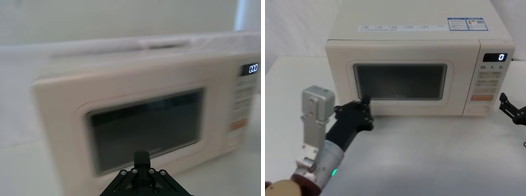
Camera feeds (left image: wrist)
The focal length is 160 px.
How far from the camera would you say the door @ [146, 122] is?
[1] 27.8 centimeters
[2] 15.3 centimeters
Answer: [1]
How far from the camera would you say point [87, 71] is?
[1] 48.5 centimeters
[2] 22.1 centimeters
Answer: [2]
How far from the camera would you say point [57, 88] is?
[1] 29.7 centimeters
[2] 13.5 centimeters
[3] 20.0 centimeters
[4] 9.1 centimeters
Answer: [3]
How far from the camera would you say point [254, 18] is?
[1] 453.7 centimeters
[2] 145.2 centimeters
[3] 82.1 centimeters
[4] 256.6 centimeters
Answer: [3]
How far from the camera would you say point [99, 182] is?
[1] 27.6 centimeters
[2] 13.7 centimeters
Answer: [1]
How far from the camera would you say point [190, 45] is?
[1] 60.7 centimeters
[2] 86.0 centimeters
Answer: [1]
